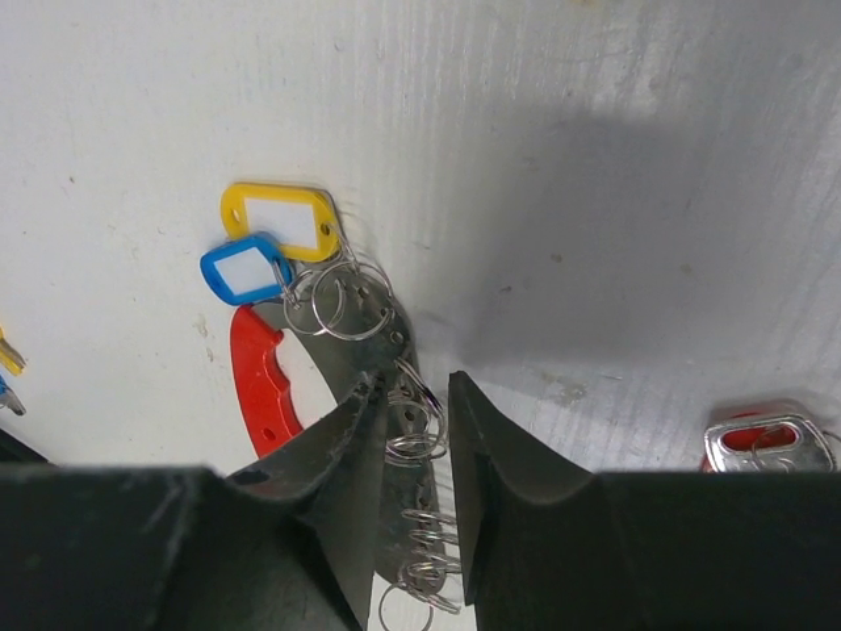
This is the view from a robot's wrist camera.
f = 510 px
How far am I from the yellow tag near (298, 216), measured at the fingertips?
about 6.2 centimeters
Identify whether the yellow-tagged key near (9, 358) is left or right of the gripper in the image.
left
What depth would a depth sensor at the camera report for the yellow-tagged key near (9, 358)?
about 33.0 centimeters
